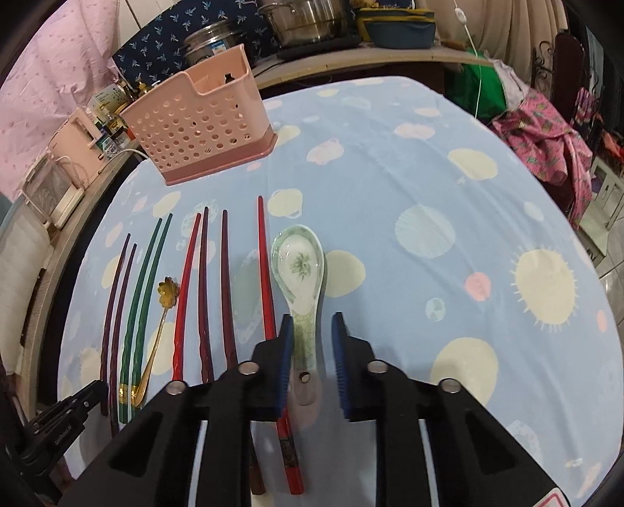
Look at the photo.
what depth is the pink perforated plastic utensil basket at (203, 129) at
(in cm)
approximately 23.6 cm
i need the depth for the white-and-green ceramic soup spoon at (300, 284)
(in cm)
approximately 15.8 cm
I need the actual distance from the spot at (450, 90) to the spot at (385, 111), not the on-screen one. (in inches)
approximately 23.7 in
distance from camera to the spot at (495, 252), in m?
approximately 0.138 m
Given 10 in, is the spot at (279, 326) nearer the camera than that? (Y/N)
Y
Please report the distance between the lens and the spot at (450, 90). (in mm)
approximately 569 mm
